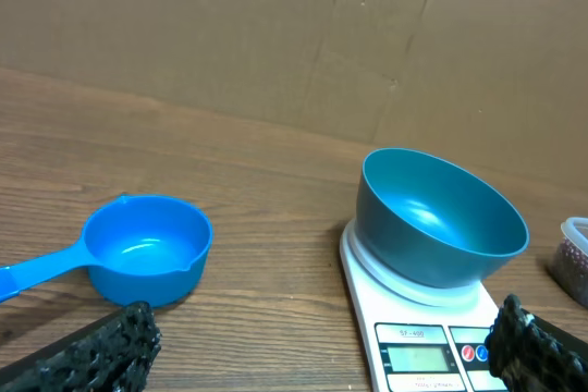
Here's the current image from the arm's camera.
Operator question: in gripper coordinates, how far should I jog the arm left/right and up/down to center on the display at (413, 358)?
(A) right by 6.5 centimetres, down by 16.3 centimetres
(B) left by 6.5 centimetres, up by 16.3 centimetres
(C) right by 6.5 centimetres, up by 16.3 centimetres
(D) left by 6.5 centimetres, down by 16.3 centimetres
A
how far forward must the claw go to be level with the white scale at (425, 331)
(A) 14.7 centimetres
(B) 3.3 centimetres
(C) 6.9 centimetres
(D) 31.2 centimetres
A
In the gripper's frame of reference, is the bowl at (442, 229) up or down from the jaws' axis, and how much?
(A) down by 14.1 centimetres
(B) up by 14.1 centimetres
A
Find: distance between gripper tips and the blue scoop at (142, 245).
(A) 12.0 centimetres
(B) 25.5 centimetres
B
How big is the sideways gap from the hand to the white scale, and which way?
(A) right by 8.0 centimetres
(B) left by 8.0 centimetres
A
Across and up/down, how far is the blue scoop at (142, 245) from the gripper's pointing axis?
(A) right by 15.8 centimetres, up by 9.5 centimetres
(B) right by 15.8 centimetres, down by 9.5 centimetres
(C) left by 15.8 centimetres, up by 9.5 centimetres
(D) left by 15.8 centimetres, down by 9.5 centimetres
D
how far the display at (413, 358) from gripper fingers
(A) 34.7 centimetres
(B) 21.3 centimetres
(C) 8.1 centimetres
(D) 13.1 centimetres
B
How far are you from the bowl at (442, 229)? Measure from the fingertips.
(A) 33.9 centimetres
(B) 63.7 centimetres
A
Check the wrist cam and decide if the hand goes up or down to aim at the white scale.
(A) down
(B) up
A
